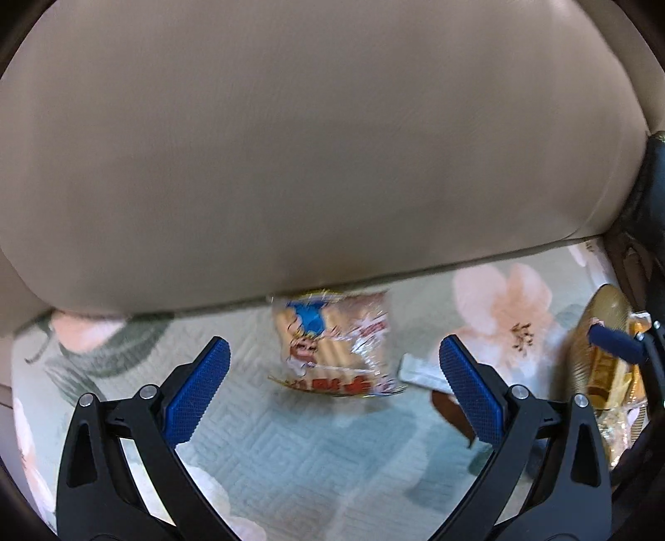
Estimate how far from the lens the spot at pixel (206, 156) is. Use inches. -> 3.5 inches
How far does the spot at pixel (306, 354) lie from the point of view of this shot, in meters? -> 0.144 meters
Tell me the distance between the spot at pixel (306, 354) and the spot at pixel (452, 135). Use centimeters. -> 14.5 centimeters
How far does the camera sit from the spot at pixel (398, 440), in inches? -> 6.1 inches
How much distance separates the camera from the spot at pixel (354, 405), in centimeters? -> 16.7 centimeters
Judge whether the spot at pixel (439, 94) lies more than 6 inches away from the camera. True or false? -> False
